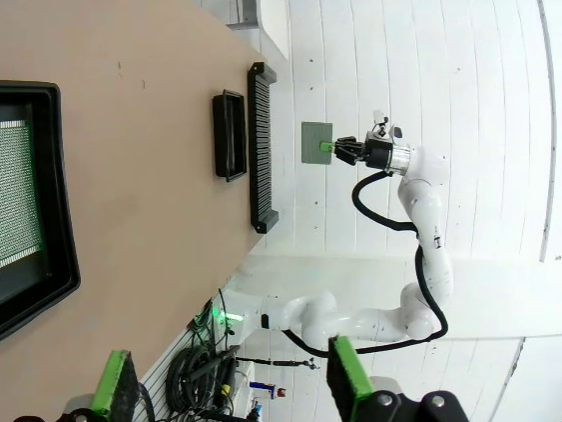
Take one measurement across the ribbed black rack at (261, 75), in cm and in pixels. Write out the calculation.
True size: about 48.4 cm
Edges: (261, 62), (264, 233)
Size in the image = sqrt((264 - 261)^2 + (233 - 62)^2) = 171 px
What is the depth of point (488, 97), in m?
1.695
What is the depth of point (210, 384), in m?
1.072
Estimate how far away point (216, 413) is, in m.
0.899
